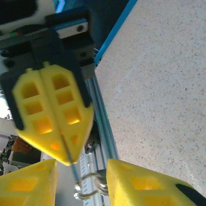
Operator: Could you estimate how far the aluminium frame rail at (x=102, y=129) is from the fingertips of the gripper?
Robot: 389 millimeters in a straight line.
